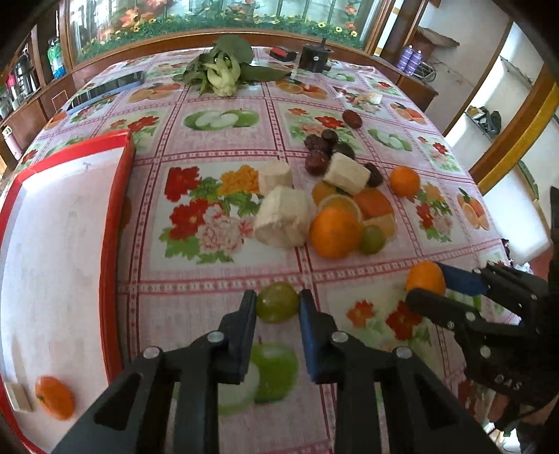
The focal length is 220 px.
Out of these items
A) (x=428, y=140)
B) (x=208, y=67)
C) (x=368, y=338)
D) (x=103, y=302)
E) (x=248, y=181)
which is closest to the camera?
(x=103, y=302)

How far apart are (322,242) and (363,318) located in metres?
0.064

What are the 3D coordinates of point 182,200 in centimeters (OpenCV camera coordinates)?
(-7.4, -3.1, 15.5)

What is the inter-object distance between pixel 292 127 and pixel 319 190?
0.310ft

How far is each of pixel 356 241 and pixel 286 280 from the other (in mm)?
54

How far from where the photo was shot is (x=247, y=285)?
136 millimetres

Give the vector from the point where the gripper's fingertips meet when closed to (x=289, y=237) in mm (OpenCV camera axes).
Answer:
(8, -36, 5)

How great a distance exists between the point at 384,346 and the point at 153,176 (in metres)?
0.236

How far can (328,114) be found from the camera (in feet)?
0.842

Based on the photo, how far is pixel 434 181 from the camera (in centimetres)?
23.7

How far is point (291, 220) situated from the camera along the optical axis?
128mm

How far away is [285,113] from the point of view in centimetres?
23.6

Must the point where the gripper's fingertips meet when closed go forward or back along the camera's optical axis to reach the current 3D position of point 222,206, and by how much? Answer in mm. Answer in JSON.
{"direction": "forward", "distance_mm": 29}

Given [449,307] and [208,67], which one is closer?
[449,307]

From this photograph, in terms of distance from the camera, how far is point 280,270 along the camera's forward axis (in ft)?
0.473

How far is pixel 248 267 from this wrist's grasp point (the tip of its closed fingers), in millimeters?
27

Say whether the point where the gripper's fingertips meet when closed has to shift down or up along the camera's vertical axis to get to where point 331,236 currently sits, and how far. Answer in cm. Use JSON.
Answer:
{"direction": "up", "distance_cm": 3.7}

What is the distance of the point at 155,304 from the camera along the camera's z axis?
0.118 meters

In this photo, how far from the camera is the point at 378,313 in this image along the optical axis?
0.142 meters

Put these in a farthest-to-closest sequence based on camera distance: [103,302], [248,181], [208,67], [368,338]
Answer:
[208,67] > [248,181] > [368,338] > [103,302]

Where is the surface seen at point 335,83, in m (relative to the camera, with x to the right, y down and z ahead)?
(0.120, -0.319, 0.338)

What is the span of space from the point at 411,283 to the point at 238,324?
0.116 m

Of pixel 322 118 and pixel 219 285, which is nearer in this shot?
pixel 219 285

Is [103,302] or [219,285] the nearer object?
[103,302]

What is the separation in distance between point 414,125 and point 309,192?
327 mm

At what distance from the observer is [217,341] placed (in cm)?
7.4

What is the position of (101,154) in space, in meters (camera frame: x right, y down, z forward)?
(-0.180, -0.088, 0.151)
